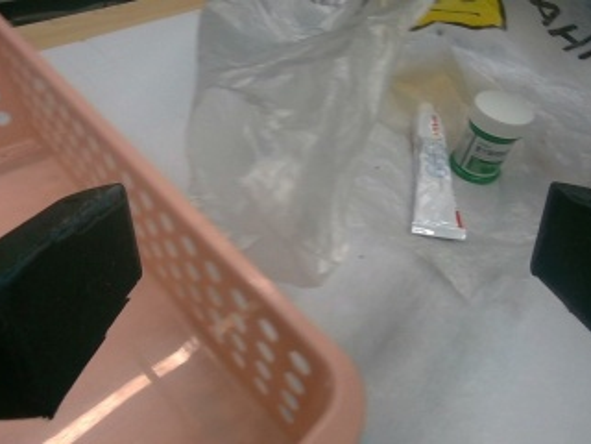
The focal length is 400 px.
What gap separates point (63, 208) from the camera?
0.071 metres

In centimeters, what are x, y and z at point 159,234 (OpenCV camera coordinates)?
(-5.7, 0.5, 17.0)

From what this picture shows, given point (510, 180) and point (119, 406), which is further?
point (510, 180)

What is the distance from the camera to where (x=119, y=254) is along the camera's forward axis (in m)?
0.075

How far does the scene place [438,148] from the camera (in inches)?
11.32

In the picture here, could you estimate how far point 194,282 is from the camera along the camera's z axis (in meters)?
0.165

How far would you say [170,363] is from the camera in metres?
0.188

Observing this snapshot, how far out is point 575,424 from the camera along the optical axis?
0.182m

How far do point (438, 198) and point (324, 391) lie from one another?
0.182 m

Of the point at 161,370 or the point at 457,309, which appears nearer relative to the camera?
the point at 161,370

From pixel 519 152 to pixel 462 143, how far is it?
0.210 ft

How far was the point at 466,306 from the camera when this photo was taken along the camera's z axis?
8.56 inches

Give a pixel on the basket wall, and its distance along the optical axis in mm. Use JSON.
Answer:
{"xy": [228, 306], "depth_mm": 149}

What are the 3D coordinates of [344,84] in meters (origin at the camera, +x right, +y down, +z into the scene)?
(0.020, -0.055, 0.158)

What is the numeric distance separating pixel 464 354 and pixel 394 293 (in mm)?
47

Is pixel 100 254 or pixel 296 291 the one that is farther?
pixel 296 291

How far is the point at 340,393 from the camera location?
10.6 cm
